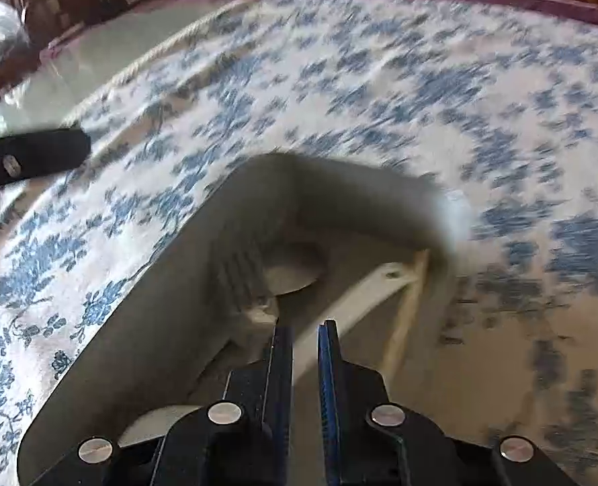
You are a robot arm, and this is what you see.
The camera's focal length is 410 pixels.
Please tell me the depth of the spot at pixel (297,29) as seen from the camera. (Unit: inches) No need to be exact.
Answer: About 20 inches.
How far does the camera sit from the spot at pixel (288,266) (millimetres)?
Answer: I'd say 230 millimetres.
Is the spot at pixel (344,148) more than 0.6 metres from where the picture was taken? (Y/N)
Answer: N
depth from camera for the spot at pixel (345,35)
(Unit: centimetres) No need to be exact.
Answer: It's 46 centimetres away.
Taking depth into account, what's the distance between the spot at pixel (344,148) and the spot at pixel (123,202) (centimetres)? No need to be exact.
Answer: Around 18 centimetres.
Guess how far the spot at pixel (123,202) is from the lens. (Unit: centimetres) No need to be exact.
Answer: It's roughly 31 centimetres from the lens.
